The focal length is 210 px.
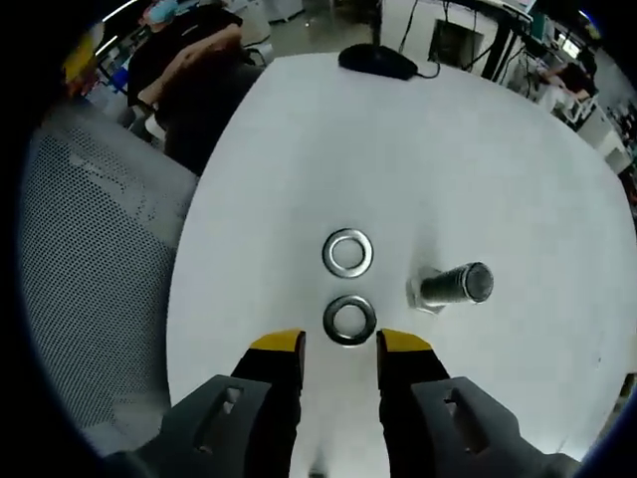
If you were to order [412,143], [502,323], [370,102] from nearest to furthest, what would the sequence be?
[502,323] < [412,143] < [370,102]

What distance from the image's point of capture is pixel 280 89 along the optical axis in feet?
0.736

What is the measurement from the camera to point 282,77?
0.236m

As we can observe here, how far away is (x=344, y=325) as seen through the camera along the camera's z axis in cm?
13.6

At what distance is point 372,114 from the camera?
19.3 centimetres

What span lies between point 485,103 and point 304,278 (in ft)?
1.099

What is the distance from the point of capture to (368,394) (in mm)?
118

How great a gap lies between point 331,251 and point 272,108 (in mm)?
191

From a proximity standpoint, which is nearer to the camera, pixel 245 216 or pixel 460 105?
pixel 245 216

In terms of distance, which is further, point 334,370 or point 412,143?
point 412,143

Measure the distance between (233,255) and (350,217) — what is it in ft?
0.328

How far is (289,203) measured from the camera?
16.8 cm

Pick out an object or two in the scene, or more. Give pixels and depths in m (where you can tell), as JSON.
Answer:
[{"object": "grey mesh chair", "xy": [90, 269]}, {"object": "threaded stud", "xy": [453, 286], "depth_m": 0.083}]

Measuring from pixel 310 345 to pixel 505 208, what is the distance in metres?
0.209

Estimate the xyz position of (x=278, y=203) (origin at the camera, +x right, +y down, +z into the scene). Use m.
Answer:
(-0.046, -0.028, 0.169)

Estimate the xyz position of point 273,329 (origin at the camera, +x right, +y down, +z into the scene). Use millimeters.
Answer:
(-44, 67, 139)

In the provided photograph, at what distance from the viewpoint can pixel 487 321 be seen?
12.4 centimetres

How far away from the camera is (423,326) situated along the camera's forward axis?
130 millimetres
